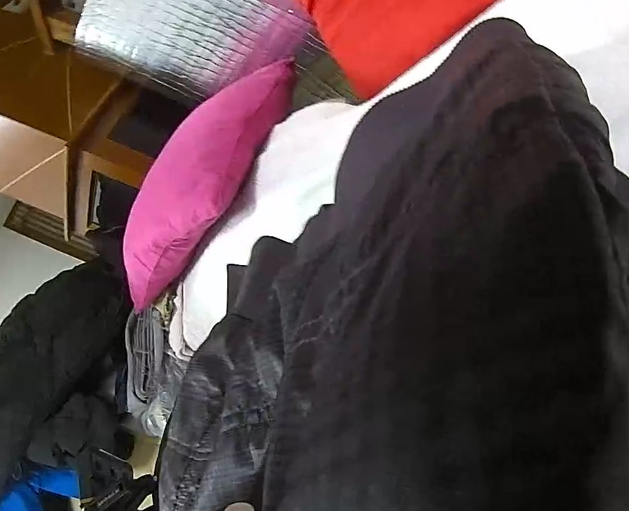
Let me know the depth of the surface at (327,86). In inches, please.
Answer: 32.3 in
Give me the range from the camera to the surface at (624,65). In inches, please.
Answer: 6.3 in
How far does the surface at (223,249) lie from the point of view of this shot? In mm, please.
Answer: 560 mm
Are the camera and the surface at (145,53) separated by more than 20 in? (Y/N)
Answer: Y
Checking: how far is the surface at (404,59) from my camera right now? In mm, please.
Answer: 456 mm
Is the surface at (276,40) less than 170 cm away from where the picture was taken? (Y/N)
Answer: Y
